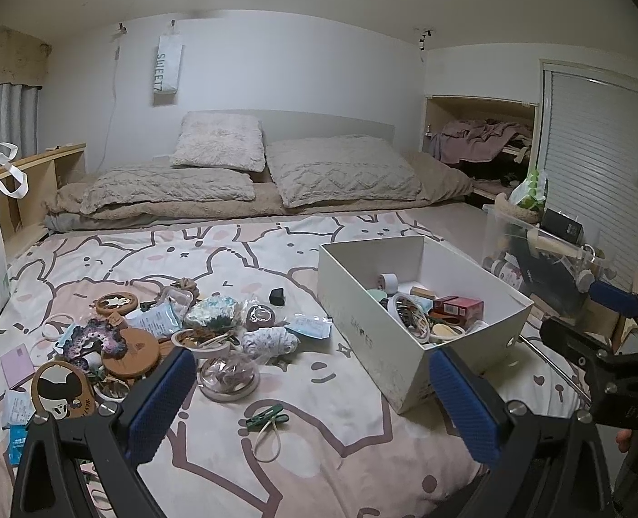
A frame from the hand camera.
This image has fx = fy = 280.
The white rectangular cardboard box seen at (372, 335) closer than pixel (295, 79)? yep
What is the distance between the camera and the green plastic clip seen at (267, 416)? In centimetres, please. Close to 27.5 centimetres.
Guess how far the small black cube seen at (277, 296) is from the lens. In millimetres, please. About 509 millimetres.
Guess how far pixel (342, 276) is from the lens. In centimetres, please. 42.5 centimetres, roughly.
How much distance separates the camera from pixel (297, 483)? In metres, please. 0.217 metres.
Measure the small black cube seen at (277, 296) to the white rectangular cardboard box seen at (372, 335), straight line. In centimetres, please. It comes to 21.6 centimetres.
